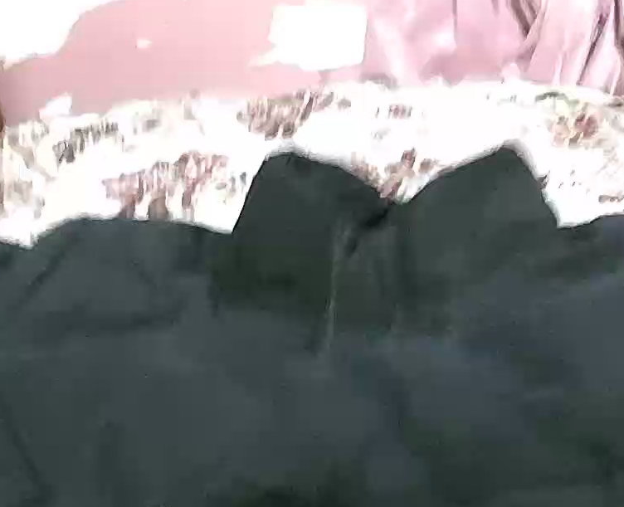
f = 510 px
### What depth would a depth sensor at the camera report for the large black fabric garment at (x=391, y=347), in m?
roughly 0.251 m

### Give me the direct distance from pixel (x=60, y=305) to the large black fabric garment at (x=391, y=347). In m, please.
roughly 0.186 m

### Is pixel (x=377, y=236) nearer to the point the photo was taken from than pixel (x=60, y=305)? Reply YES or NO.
NO

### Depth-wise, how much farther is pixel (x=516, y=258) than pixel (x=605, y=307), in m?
roughly 0.073 m

